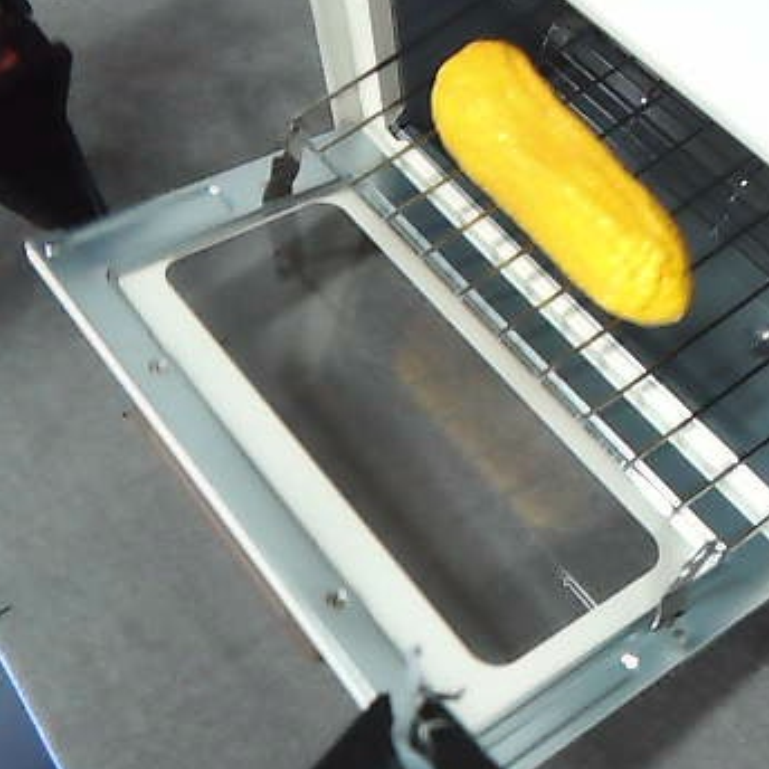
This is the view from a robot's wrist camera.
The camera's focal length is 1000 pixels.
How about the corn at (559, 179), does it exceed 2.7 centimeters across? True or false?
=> True
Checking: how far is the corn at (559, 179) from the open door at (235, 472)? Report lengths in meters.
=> 0.152 meters
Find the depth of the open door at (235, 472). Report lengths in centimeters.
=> 34.6 centimeters
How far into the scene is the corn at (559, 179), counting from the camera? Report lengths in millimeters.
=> 352 millimeters
